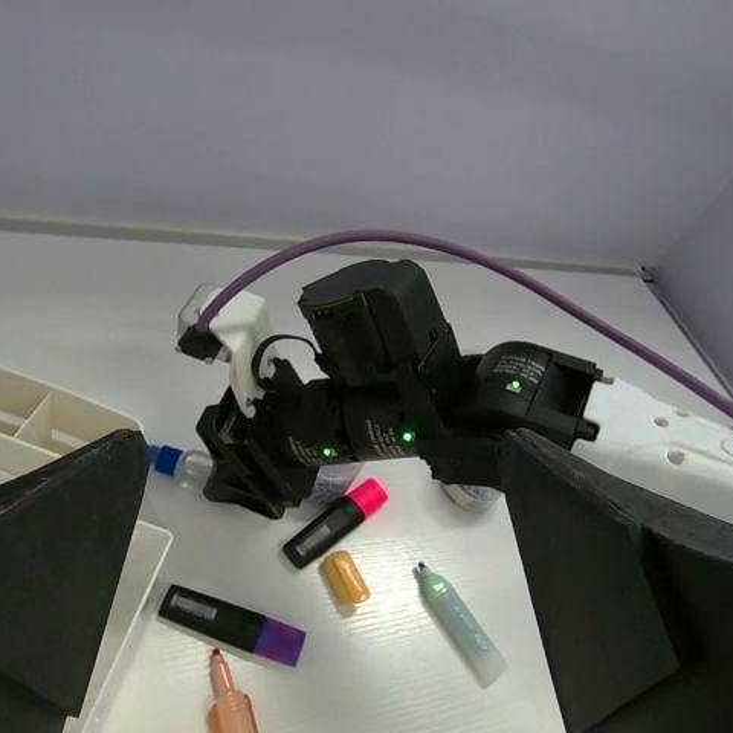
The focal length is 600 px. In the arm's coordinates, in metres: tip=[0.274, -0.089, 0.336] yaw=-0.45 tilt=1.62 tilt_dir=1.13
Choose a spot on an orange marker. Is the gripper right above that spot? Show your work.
Orange marker: pixel (237, 706)
Going straight down, the gripper lands at: (188, 726)
Gap right in the image ≈ 0.028 m
Gap up in the image ≈ 0.010 m
Image right, in the arm's axes = (cos(yaw), sin(yaw)) = (cos(-0.45), sin(-0.45)) = (0.900, -0.435)
Image up, in the arm's axes = (-sin(yaw), cos(yaw)) = (0.435, 0.900)
Move = gap right × image right + gap up × image up = 0.028 × (0.900, -0.435) + 0.010 × (0.435, 0.900) = (0.030, -0.003) m
Target = tip + move = (0.274, -0.089) + (0.030, -0.003) = (0.304, -0.092) m
Length of the move = √(0.030² + (-0.003)²) = 0.030 m
Lined up (within 0.02 m)? 0.030 ≥ 0.02, so no
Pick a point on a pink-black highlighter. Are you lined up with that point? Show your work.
Pink-black highlighter: pixel (342, 518)
Going straight down, the gripper lands at: (188, 726)
Gap right in the image ≈ 0.098 m
Gap up in the image ≈ 0.153 m
Image right, in the arm's axes = (cos(yaw), sin(yaw)) = (cos(-0.45), sin(-0.45)) = (0.900, -0.435)
Image up, in the arm's axes = (-sin(yaw), cos(yaw)) = (0.435, 0.900)
Move = gap right × image right + gap up × image up = 0.098 × (0.900, -0.435) + 0.153 × (0.435, 0.900) = (0.155, 0.095) m
Target = tip + move = (0.274, -0.089) + (0.155, 0.095) = (0.429, 0.006) m
Length of the move = √(0.155² + 0.095²) = 0.182 m
Lined up (within 0.02 m)? 0.182 ≥ 0.02, so no
